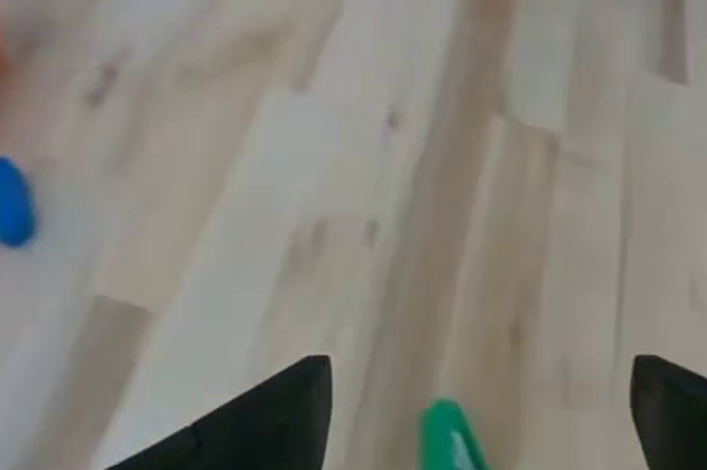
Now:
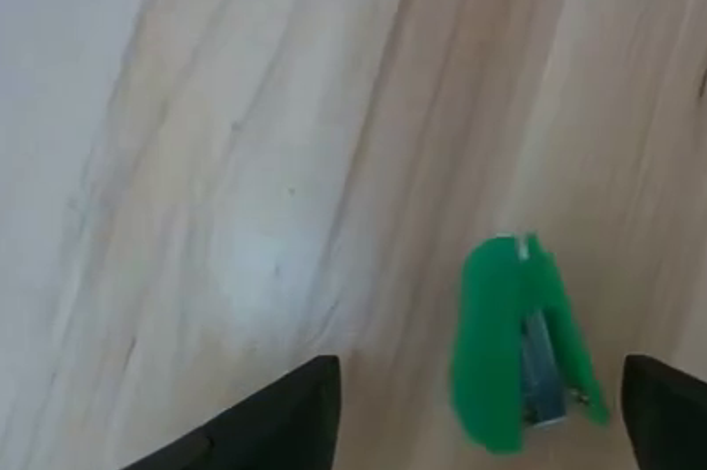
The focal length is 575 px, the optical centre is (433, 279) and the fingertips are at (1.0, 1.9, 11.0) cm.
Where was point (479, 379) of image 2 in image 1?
[436, 461]
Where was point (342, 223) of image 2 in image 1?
[364, 403]
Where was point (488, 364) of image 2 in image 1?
[439, 455]
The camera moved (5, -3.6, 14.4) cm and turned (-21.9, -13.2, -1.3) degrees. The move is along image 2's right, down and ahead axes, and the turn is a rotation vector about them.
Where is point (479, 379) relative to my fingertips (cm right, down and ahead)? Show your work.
In image 1: (436, 461)
Lens distortion: small
With the camera's turn undone = (436, 461) rotated by (21.9, 13.2, 1.3) degrees = (568, 238)
Shift in y = 238 − 379 = -141 px
Pixels from centre = 238 − 279 = -41 px
Depth = (focal length × move down − pixels from centre × move ahead) ÷ shift = (575 × (-3.6) − (-41) × 14.4) ÷ (-141) = (-2070 − (-590.4)) ÷ (-141) = -1479.6 ÷ (-141) = 10.5 cm
Right of the camera = (x − centre x) × depth ÷ focal length = (479 − 433) × 10.5 ÷ 575 = 0.8 cm
Down from the camera = (y − centre y) × depth ÷ focal length = (379 − 279) × 10.5 ÷ 575 = 1.8 cm
From the fingertips = (right, down, depth) − fingertips = (0.8, 1.8, 10.5) − (1.0, 1.9, 11.0) = (-0.2, -0.1, -0.5) cm
If I closed now, would that point be between the fingertips? yes
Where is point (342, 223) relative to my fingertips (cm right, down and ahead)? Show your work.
In image 1: (364, 403)
Lens distortion: small
With the camera's turn undone = (364, 403) rotated by (21.9, 13.2, 1.3) degrees = (498, 179)
Shift in x = 498 − 342 = 156 px
Pixels from centre = 498 − 433 = 65 px
Depth = (focal length × move right − pixels from centre × move ahead) ÷ shift = (575 × 5 − 65 × 14.4) ÷ 156 = (2875 − 936) ÷ 156 = 1939 ÷ 156 = 12.4 cm
Right of the camera = (x − centre x) × depth ÷ focal length = (342 − 433) × 12.4 ÷ 575 = -2.0 cm
Down from the camera = (y − centre y) × depth ÷ focal length = (223 − 279) × 12.4 ÷ 575 = -1.2 cm
From the fingertips = (right, down, depth) − fingertips = (-2.0, -1.2, 12.4) − (1.0, 1.9, 11.0) = (-3.0, -3.1, 1.4) cm
If I closed now, would that point be between the fingertips? no
